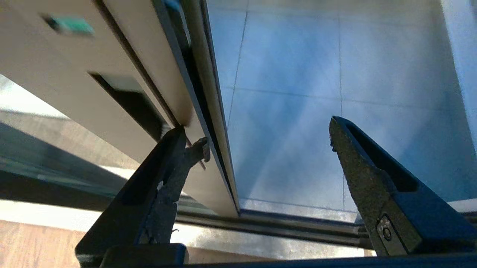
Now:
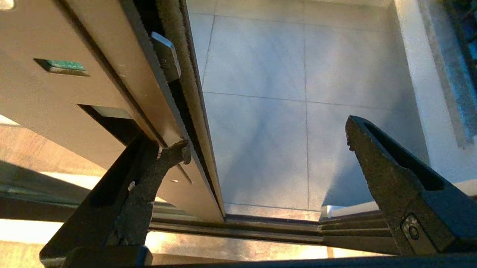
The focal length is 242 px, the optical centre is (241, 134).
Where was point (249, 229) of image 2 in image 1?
[283, 227]
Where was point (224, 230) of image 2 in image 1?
[257, 227]
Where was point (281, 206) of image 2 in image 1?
[316, 205]
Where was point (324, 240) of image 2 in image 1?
[361, 242]
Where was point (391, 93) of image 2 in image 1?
[433, 92]
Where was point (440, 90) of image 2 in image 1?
out of view
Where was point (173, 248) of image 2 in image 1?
[208, 242]
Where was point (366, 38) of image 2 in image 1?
[406, 34]
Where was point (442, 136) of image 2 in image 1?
out of view
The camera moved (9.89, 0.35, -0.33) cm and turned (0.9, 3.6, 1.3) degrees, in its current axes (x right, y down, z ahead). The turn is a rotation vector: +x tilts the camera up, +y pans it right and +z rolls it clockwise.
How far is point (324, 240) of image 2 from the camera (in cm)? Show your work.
Match in image 1: (361, 242)
Lens distortion: small
Corrected for the turn = (361, 242) rotated by (-0.9, -3.6, -1.3) degrees = (346, 241)
Parallax in x = 346 − 324 = 22 px
Pixels from centre = 346 − 241 = 105 px
Depth = (focal length × move right − pixels from centre × move ahead) / parallax = (242 × 9.89 − 105 × (-0.33)) / 22 = (2393.38 − (-34.65)) / 22 = 2428.03 / 22 = 110.4 cm
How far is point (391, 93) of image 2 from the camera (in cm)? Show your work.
Match in image 1: (433, 92)
Lens distortion: small
Corrected for the turn = (433, 92) rotated by (-0.9, -3.6, -1.3) degrees = (408, 94)
Parallax in x = 408 − 391 = 17 px
Pixels from centre = 408 − 241 = 167 px
Depth = (focal length × move right − pixels from centre × move ahead) / parallax = (242 × 9.89 − 167 × (-0.33)) / 17 = (2393.38 − (-55.11)) / 17 = 2448.49 / 17 = 144.0 cm
